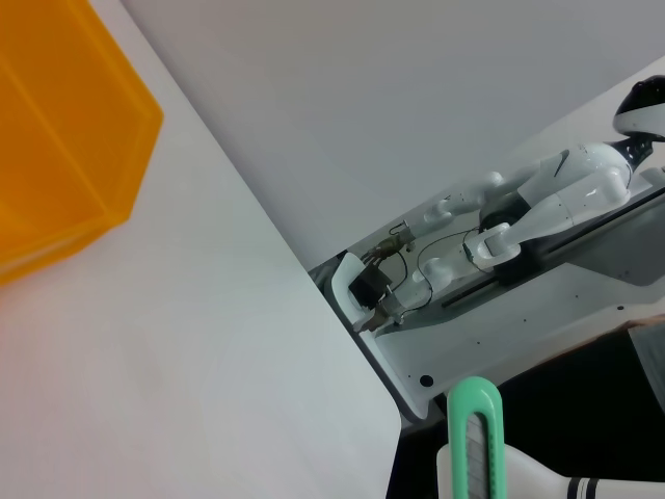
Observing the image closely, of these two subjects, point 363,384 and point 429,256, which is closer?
point 363,384

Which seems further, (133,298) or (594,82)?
(594,82)

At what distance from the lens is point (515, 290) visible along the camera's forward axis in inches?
76.68

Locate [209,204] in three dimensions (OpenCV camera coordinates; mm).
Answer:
(-111, -46, 606)

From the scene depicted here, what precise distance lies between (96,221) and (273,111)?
1.193 ft

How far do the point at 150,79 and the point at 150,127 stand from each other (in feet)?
1.025

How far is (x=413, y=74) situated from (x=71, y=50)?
0.379m

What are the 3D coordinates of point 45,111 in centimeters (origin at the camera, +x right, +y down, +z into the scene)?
(-16.0, -8.0, 36.5)

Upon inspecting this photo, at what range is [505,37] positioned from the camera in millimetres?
619

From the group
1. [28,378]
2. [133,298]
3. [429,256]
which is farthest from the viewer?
[429,256]

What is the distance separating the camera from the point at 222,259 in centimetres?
57.6

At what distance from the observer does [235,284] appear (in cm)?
57.1

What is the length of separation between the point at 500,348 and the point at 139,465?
1.770 m

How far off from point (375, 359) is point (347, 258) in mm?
394

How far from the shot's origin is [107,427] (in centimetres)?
37.2

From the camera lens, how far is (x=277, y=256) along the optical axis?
672 mm

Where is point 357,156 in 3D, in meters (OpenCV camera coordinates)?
(0.035, -0.103, 0.684)

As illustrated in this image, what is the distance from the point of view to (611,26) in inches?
23.55

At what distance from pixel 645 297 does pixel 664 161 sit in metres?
0.479

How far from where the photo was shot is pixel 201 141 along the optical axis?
660 mm

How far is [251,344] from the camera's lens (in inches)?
21.42

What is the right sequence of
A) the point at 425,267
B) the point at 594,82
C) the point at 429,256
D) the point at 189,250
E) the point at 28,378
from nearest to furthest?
the point at 28,378 < the point at 189,250 < the point at 594,82 < the point at 425,267 < the point at 429,256

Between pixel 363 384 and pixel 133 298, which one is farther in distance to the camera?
pixel 363 384
